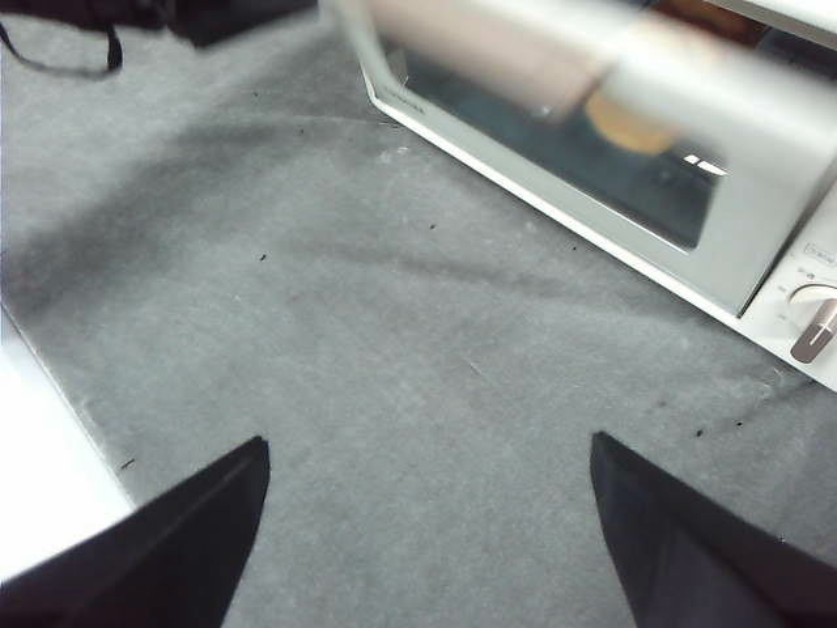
**Question:** Where does the knob sit, left or right, with respect to the gripper?
**Answer:** Right, that's it.

**Question:** How far forward, along the gripper's axis, is the knob from the tips of the jaws?
**Answer:** It's 5.7 inches.

